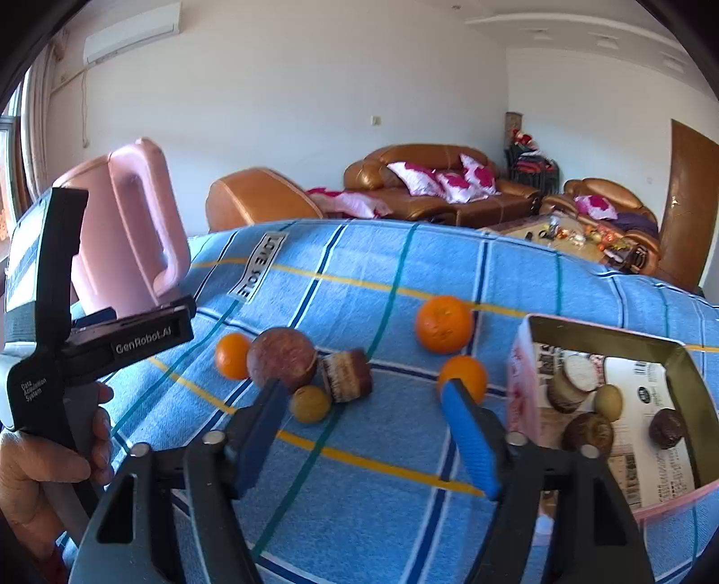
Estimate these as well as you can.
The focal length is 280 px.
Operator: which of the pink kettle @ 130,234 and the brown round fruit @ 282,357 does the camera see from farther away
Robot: The pink kettle
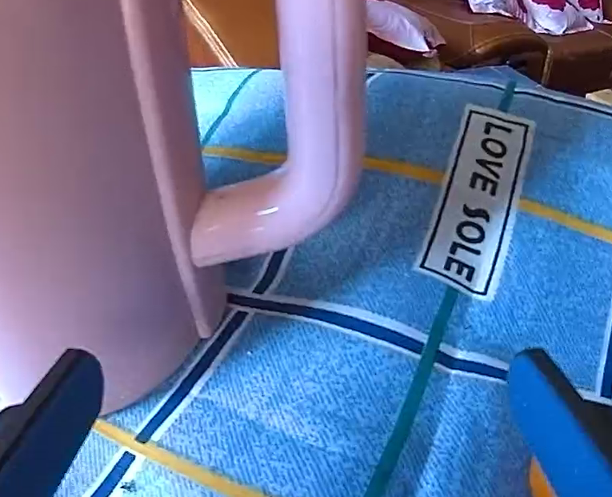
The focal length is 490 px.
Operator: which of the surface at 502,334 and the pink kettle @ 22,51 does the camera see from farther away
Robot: The surface at 502,334
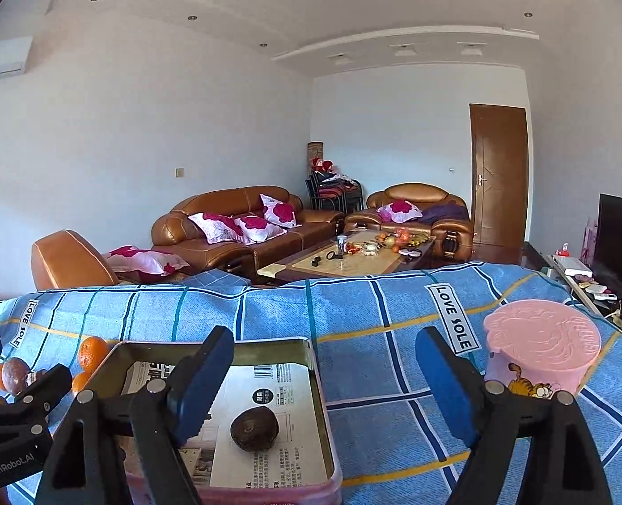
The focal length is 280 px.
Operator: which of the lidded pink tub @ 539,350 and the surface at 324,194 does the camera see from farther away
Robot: The surface at 324,194
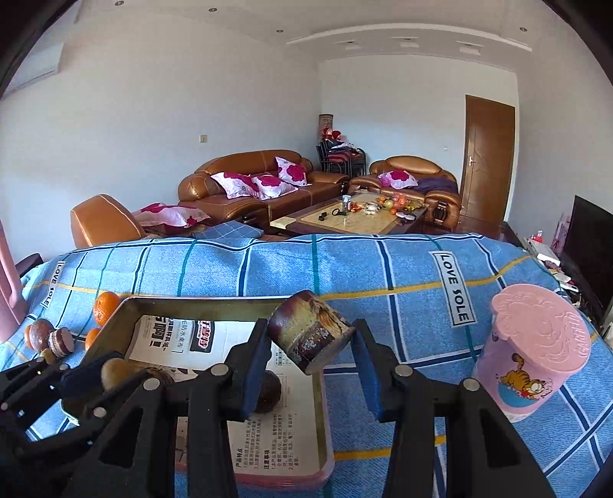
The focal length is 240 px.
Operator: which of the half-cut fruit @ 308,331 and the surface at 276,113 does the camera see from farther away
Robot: The surface at 276,113
